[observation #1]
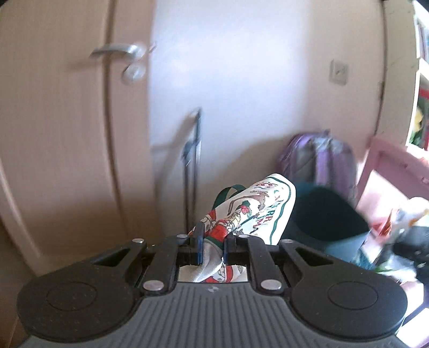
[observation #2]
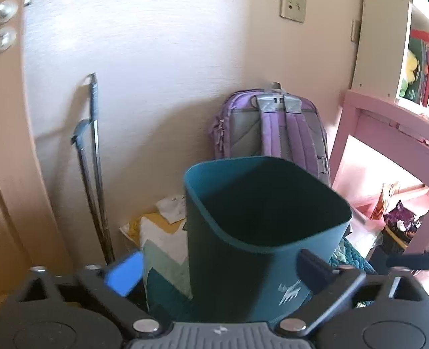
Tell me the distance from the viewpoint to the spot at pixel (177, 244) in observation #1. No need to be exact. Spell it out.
four inches

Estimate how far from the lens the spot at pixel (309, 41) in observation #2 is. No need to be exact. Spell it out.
twenty-five inches

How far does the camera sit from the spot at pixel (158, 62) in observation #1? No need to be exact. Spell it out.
twenty-two inches

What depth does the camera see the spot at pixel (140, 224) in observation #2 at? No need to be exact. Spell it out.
twenty-seven inches

